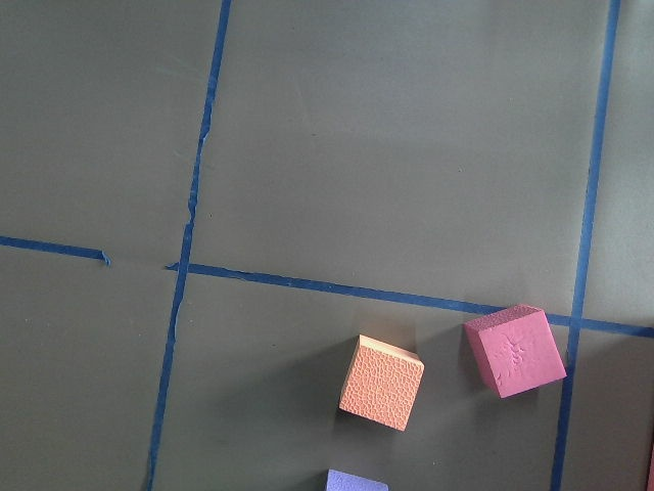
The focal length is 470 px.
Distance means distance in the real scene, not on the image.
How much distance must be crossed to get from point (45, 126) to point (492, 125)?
47.4cm

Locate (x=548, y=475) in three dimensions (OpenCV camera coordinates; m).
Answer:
(0.214, 0.225, 0.459)

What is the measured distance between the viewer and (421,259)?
47.8 centimetres

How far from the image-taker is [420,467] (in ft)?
1.534

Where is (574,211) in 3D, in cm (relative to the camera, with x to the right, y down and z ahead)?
(24.6, -3.3, 47.1)

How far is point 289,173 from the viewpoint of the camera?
1.612 feet

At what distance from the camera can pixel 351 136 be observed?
489mm

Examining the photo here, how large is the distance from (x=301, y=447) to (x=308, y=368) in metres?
0.079

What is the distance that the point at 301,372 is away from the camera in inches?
18.88

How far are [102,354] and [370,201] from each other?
0.322m

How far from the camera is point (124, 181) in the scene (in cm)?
50.2

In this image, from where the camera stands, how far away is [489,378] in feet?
1.413

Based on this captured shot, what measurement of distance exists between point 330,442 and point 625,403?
29.1 cm

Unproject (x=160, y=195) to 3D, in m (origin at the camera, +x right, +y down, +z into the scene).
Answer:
(-0.177, -0.051, 0.499)

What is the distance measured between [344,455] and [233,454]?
0.371 ft

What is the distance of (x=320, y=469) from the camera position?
0.473 metres

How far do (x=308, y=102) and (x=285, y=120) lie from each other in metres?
0.030

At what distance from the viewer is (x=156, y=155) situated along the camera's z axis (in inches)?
19.72
